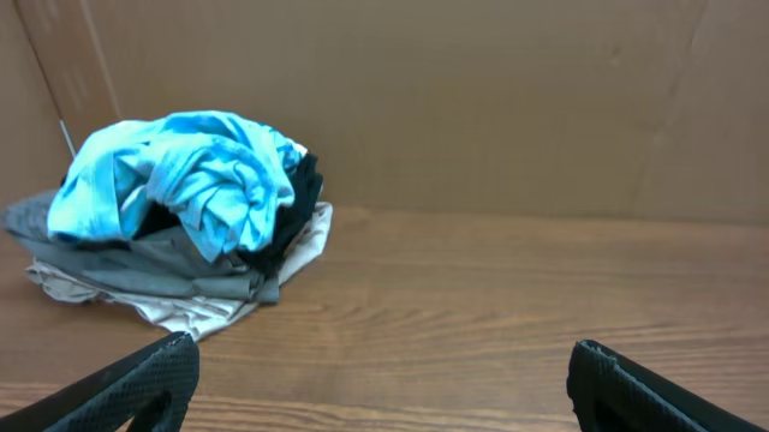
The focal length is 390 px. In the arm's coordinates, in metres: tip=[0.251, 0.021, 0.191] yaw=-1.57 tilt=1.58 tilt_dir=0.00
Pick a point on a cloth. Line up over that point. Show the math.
Cloth: pixel (198, 161)
Spot straight below the gripper: below the image
Gap right in the image ≈ -0.164 m
Gap up in the image ≈ 0.262 m
Image right, in the arm's axes = (cos(yaw), sin(yaw)) = (cos(-1.57), sin(-1.57)) = (0.001, -1.000)
Image up, in the arm's axes = (-sin(yaw), cos(yaw)) = (1.000, 0.001)
Move = gap right × image right + gap up × image up = -0.164 × (0.001, -1.000) + 0.262 × (1.000, 0.001) = (0.262, 0.164) m
Goal = tip + move = (0.251, 0.021) + (0.262, 0.164) = (0.513, 0.185) m
Length of the move = √(0.262² + 0.164²) = 0.309 m
Lined up to begin with (within 0.02 m)? 0.309 ≥ 0.02, so no
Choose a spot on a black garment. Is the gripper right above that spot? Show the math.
Black garment: pixel (262, 259)
Spot straight below the gripper: below the image
Gap right in the image ≈ -0.117 m
Gap up in the image ≈ 0.266 m
Image right, in the arm's axes = (cos(yaw), sin(yaw)) = (cos(-1.57), sin(-1.57)) = (0.001, -1.000)
Image up, in the arm's axes = (-sin(yaw), cos(yaw)) = (1.000, 0.001)
Move = gap right × image right + gap up × image up = -0.117 × (0.001, -1.000) + 0.266 × (1.000, 0.001) = (0.266, 0.117) m
Goal = tip + move = (0.251, 0.021) + (0.266, 0.117) = (0.517, 0.138) m
Length of the move = √(0.266² + 0.117²) = 0.291 m
Lined up (within 0.02 m)? 0.291 ≥ 0.02, so no
